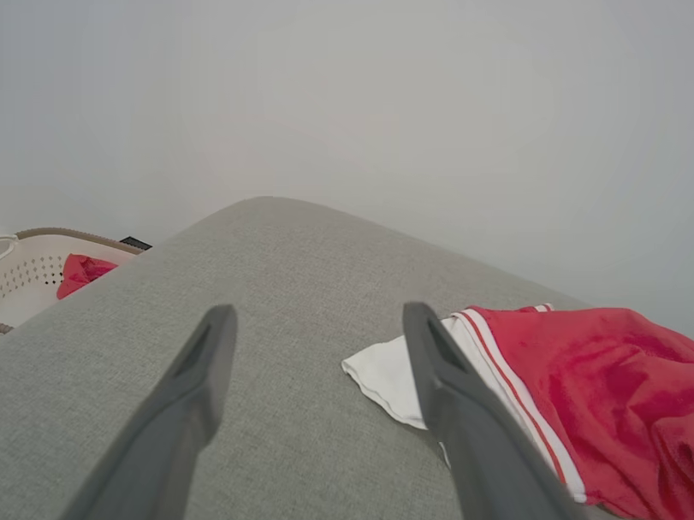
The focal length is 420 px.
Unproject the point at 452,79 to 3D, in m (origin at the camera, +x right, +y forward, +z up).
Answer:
(0.140, 0.561, 0.243)

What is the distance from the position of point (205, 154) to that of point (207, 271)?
44.7 cm

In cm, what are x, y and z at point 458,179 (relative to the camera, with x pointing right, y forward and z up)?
(16.3, 62.6, 12.0)

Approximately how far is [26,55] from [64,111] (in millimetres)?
109

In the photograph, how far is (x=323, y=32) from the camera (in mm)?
577

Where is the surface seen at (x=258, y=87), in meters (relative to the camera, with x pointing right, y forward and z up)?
(-0.141, 0.645, 0.272)

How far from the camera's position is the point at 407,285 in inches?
15.68

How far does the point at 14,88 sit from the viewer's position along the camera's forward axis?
55.5 cm

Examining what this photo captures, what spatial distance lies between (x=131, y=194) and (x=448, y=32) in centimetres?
66.9

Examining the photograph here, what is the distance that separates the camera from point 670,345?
330 millimetres

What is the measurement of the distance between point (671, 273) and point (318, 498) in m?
0.618

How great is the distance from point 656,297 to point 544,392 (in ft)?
1.527

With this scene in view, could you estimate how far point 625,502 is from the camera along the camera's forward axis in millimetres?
243

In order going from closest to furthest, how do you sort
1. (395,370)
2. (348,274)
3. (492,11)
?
1. (395,370)
2. (348,274)
3. (492,11)

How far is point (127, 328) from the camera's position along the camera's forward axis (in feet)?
0.954

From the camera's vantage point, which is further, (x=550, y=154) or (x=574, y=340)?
(x=550, y=154)

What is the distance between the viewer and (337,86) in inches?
23.98

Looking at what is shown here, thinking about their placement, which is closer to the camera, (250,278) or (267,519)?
(267,519)

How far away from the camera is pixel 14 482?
0.202 m

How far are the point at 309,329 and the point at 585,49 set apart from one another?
1.566ft

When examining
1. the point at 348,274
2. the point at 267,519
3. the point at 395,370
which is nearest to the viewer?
the point at 267,519

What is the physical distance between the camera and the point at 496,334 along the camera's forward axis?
0.331 meters

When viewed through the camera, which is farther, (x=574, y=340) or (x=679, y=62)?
(x=679, y=62)
